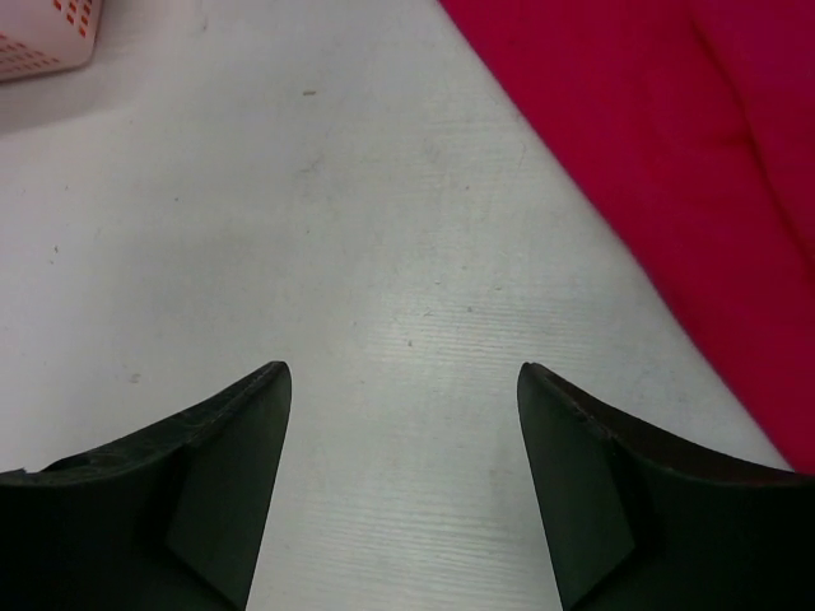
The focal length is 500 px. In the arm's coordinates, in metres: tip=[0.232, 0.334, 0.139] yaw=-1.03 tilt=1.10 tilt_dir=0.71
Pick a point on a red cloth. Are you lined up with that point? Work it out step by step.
Red cloth: at (671, 105)
Spot straight below the gripper: (474, 387)
Offset right in the image ≈ 0.112 m
Offset up in the image ≈ 0.148 m
Image right, in the arm's axes = (cos(yaw), sin(yaw)) = (cos(-1.03), sin(-1.03)) = (0.515, -0.857)
Image up, in the arm's axes = (-sin(yaw), cos(yaw)) = (0.857, 0.515)
Move = offset right · image right + offset up · image up = 0.112 · (0.515, -0.857) + 0.148 · (0.857, 0.515) = (0.185, -0.020) m
New position = tip + move = (0.232, 0.334) + (0.185, -0.020) = (0.417, 0.314) m
Length of the move = √(0.185² + (-0.020)²) = 0.186 m
Lined up (within 0.02 m)? 0.186 ≥ 0.02, so no
